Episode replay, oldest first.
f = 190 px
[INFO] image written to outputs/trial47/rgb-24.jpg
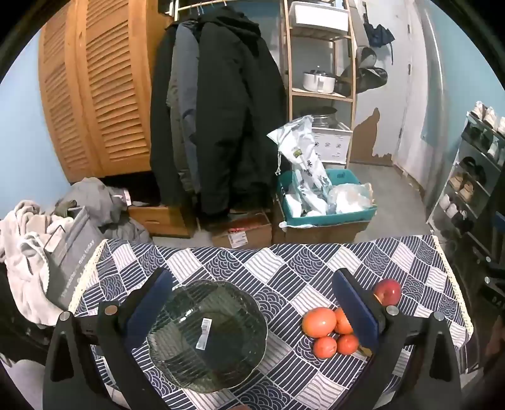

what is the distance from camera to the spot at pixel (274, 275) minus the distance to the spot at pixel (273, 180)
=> -29.0 centimetres.
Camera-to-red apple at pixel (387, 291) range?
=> 32.6 centimetres.
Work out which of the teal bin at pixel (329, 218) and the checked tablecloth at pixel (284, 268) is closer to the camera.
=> The checked tablecloth.
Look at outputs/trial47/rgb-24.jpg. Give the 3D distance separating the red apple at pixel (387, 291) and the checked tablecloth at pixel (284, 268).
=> 25.4 centimetres.
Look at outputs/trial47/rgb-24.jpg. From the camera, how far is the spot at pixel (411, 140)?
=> 128.4 centimetres.
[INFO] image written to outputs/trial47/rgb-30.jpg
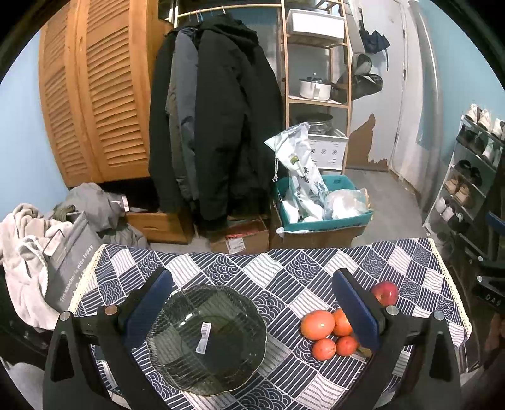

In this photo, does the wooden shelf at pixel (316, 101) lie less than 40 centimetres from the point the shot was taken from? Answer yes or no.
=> No.
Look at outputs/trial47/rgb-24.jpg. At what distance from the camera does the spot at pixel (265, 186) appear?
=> 73.8 centimetres.
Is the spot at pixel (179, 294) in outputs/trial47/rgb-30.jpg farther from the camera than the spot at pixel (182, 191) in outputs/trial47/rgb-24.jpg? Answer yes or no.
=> No.
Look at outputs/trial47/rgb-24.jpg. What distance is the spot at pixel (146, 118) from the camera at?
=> 58.3 centimetres.
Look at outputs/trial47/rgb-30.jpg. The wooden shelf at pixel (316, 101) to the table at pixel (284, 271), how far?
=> 69.5 centimetres.
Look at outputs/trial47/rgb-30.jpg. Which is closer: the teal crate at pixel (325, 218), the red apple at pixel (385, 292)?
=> The red apple.
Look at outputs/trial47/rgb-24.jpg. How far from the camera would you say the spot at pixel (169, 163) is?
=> 62.4 centimetres.
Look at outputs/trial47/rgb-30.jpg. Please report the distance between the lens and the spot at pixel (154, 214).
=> 87.4 centimetres.
